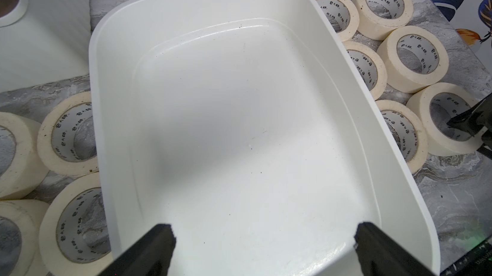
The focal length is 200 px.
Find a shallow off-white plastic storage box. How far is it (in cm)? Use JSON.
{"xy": [248, 150], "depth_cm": 31.9}
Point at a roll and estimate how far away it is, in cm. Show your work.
Pixel: (411, 38)
Edge pixels: (398, 28), (426, 86)
Span in pixels = sqrt((426 - 398)^2 + (86 - 28)^2) = 64 px
Physical span: about 11.3 cm
Depth = focal length * physical span / span in pixels = 200 * 11.3 / 64 = 35.3 cm
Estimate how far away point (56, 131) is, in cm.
27.7
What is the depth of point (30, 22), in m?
0.228
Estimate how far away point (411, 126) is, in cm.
32.7
